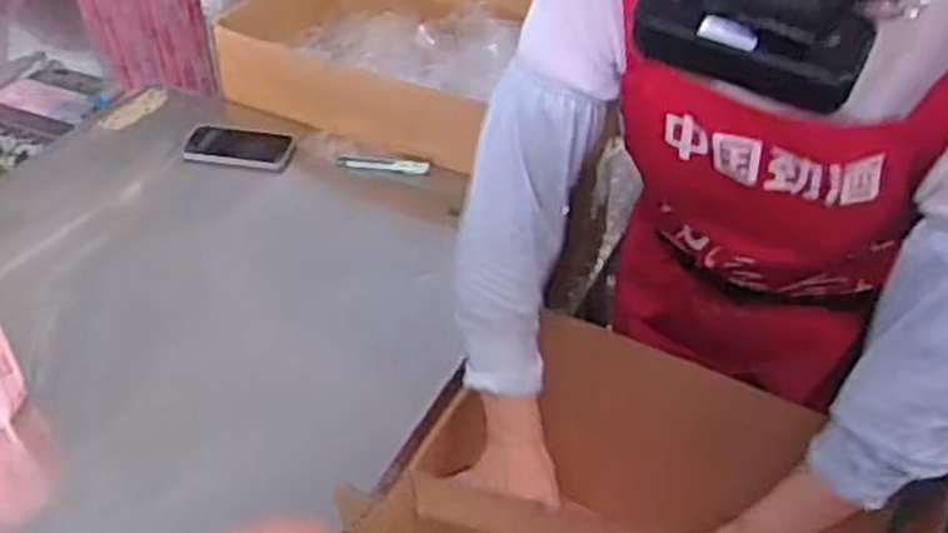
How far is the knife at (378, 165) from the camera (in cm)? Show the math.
Edge pixels: (338, 163), (430, 168)
Physical size across the line of sight ≈ 12.9 cm
Size in pixels = √((430 - 338)² + (168 - 163)²) = 92 px
Focal length ≈ 920 px
Distance from the camera = focal length × physical size / size in pixels = 920 × 12.9 / 92 = 129.0 cm
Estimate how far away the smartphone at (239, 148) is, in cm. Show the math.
Edge pixels: (186, 141), (292, 154)
Physical size across the line of sight ≈ 15.2 cm
Size in pixels = √((292 - 186)² + (154 - 141)²) = 107 px
Distance from the camera = focal length × physical size / size in pixels = 920 × 15.2 / 107 = 130.7 cm
